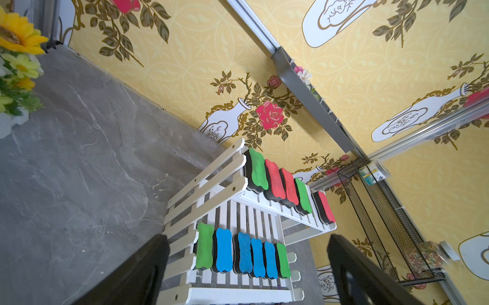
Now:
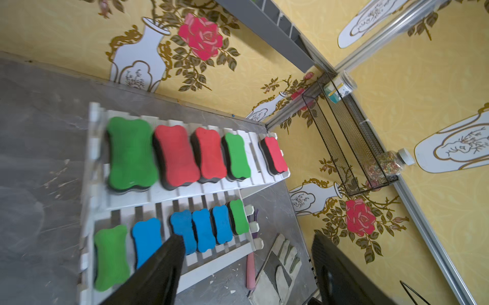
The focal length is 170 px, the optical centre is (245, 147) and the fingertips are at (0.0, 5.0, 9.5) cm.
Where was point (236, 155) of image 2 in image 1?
[303, 194]
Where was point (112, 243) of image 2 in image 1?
[205, 234]
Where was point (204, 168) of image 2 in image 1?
[287, 193]
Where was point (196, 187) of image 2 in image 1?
[279, 206]
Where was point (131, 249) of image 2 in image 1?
[212, 246]
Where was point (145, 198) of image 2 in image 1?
[256, 198]
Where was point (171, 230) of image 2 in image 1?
[236, 246]
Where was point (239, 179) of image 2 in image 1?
[302, 213]
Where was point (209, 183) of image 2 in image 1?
[285, 206]
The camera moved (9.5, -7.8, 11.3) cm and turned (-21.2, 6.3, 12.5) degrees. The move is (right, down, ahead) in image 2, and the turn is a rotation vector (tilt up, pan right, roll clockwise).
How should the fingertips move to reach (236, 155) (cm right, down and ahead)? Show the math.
Same point in image 1: (303, 194)
Lens distortion: small
With the camera's turn undone = (303, 194) rotated by (21.2, -6.3, -12.5) degrees = (283, 119)
Parallax in x = 283 - 236 = 47 px
Pixels from centre = 283 - 245 = 38 px
Depth = (focal length * move right - pixels from centre * move ahead) / parallax = (170 * 9.5 - 38 * 11.3) / 47 = (1615 - 429.4) / 47 = 1185.6 / 47 = 25.2 cm
Right of the camera = (x - centre x) * depth / focal length = (236 - 245) * 25.2 / 170 = -1.3 cm
Down from the camera = (y - centre y) * depth / focal length = (155 - 147) * 25.2 / 170 = 1.2 cm
From the fingertips = (right, down, depth) - fingertips = (-1.3, 1.2, 25.2) - (0.0, 5.0, 9.5) = (-1.3, -3.8, 15.7) cm
Between the fingers? no
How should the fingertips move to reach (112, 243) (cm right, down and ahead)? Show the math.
Same point in image 1: (205, 234)
Lens distortion: small
With the camera's turn undone = (205, 234) rotated by (21.2, -6.3, -12.5) degrees = (202, 174)
Parallax in x = 202 - 112 = 90 px
Pixels from centre = 202 - 245 = -43 px
Depth = (focal length * move right - pixels from centre * move ahead) / parallax = (170 * 9.5 - (-43) * 11.3) / 90 = (1615 - (-485.9)) / 90 = 2100.9 / 90 = 23.3 cm
Right of the camera ≈ -18.3 cm
Down from the camera ≈ 12.3 cm
From the fingertips = (right, down, depth) - fingertips = (-18.3, 12.3, 23.3) - (0.0, 5.0, 9.5) = (-18.3, 7.3, 13.8) cm
Between the fingers? no
